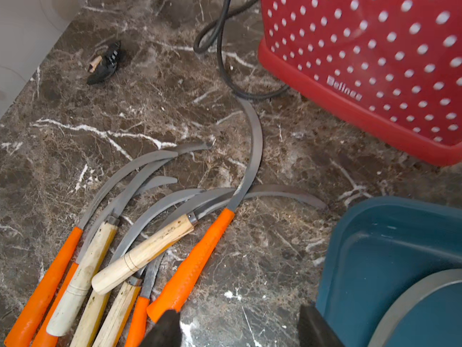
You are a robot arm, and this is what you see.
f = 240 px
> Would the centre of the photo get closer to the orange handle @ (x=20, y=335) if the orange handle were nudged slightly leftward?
No.
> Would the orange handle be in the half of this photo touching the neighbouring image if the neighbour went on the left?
Yes.
